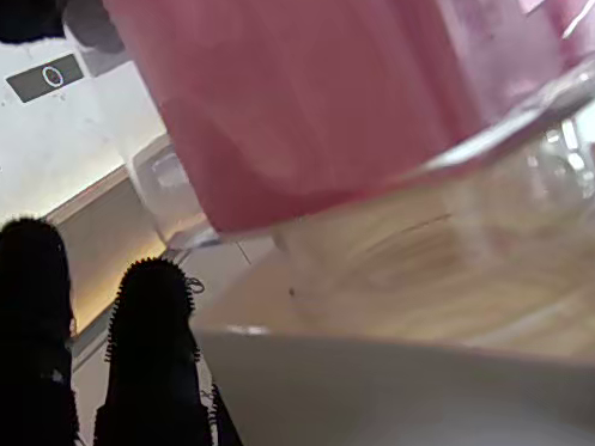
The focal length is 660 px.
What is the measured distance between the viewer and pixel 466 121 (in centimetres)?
7.4

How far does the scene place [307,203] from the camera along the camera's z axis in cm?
7.8

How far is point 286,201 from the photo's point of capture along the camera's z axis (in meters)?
0.079

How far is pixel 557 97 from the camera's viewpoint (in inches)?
3.01

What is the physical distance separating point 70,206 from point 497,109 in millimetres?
724

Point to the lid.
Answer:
(461, 410)

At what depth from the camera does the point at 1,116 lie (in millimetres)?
708

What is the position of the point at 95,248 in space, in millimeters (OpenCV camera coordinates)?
(-238, 28, 744)

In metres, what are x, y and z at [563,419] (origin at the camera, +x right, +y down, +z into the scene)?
(0.027, 0.020, 0.073)

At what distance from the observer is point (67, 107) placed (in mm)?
802

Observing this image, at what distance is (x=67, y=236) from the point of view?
0.717 metres

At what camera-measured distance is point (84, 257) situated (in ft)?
2.375

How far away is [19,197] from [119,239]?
0.138 m
